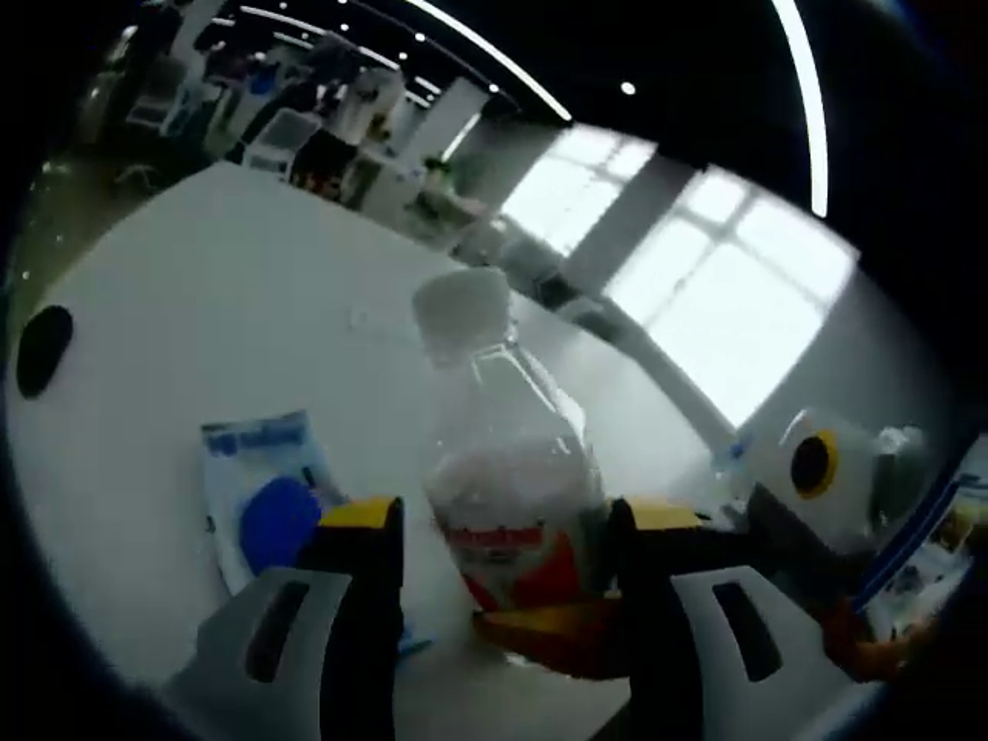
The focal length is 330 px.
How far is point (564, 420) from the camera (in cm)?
8.9
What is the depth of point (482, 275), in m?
0.092
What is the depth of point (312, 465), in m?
0.227
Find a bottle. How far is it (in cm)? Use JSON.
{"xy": [513, 477], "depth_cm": 8.5}
